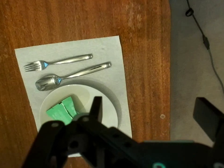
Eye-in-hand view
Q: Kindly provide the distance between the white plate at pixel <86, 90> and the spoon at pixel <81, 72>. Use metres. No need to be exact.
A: about 0.05 m
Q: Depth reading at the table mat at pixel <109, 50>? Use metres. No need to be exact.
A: about 0.45 m
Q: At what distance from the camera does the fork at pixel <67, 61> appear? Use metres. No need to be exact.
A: about 0.46 m
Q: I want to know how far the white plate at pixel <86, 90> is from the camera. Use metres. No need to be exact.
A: about 0.47 m
